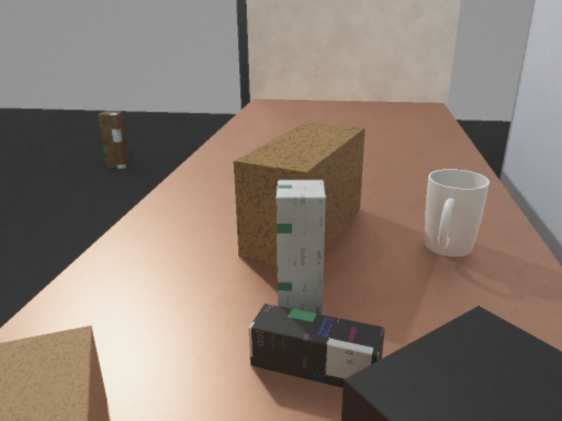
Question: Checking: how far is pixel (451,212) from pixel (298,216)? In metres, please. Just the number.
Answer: 0.24

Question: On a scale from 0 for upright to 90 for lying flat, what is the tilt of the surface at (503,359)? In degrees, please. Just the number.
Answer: 90

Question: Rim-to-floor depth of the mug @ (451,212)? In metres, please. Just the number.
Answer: 0.09

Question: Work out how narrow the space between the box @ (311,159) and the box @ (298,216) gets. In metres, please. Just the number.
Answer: 0.08

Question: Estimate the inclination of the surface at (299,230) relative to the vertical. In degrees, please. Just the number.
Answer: 0

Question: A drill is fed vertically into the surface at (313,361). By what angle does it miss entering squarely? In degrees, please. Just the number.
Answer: 90

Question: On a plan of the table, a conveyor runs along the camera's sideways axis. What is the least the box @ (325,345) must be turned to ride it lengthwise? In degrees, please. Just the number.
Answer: 19

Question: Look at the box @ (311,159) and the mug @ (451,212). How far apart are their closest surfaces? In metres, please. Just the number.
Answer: 0.11

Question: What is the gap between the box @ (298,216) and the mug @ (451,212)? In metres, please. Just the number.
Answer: 0.18

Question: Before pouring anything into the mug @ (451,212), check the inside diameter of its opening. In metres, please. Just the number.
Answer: 0.07

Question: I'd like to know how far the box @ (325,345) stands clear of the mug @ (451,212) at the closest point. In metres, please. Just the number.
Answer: 0.19

